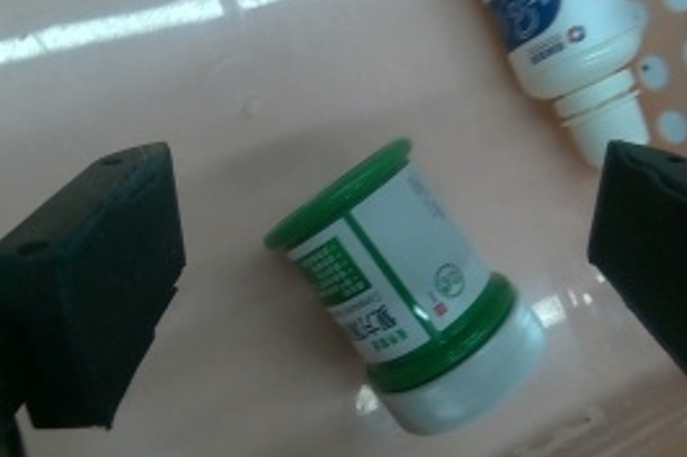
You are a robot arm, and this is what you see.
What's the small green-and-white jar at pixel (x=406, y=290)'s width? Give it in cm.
3.1 centimetres.
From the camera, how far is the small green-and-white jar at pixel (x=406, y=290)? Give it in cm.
11.0 centimetres.
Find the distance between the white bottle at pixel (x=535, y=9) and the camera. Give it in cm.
13.2 centimetres.
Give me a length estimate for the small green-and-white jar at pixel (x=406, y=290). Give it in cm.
5.5 centimetres.
